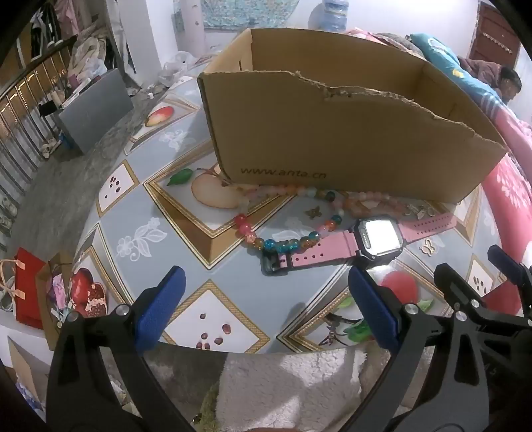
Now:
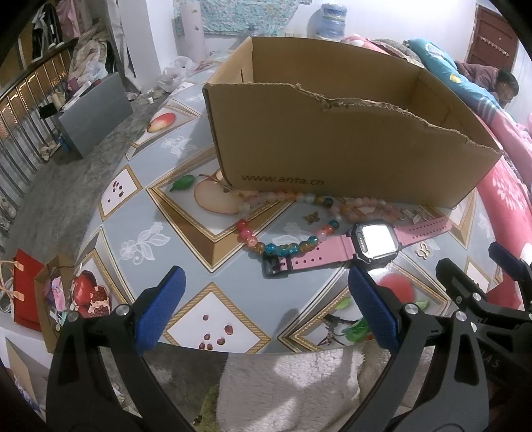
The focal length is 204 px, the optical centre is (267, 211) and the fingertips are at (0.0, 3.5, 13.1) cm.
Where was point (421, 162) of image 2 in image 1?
[427, 156]
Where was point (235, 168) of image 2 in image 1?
[233, 161]
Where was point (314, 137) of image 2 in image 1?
[316, 126]
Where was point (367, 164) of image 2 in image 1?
[372, 157]
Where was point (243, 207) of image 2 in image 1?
[242, 201]
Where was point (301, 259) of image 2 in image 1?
[302, 255]
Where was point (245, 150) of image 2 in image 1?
[244, 140]
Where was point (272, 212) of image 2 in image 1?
[272, 206]
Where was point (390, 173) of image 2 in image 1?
[395, 166]
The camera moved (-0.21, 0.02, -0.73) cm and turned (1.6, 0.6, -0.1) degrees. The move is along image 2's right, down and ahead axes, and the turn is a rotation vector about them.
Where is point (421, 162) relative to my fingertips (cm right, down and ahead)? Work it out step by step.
In image 1: (427, 156)
Lens distortion: too large to triangulate
Depth ≈ 14.2 cm
Right of the camera ≈ 13.9 cm
Down from the camera ≈ -4.4 cm
From the fingertips = (right, down, depth) − fingertips = (13.9, -4.4, 14.2) − (0.0, 3.5, 13.1) = (13.9, -7.9, 1.1) cm
Between the fingers? no
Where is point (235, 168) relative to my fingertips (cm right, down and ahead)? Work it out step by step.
In image 1: (233, 161)
Lens distortion: small
With the camera's turn undone = (233, 161) rotated by (-1.6, -0.6, 0.1) degrees = (231, 167)
Parallax in x = 231 − 235 = -4 px, too small to triangulate
Depth ≈ 18.2 cm
Right of the camera = (x − centre x) × depth / focal length = (235 − 267) × 18.2 / 204 = -2.9 cm
Down from the camera = (y − centre y) × depth / focal length = (168 − 211) × 18.2 / 204 = -3.8 cm
From the fingertips = (right, down, depth) − fingertips = (-2.9, -3.8, 18.2) − (0.0, 3.5, 13.1) = (-2.9, -7.3, 5.1) cm
Between the fingers? no
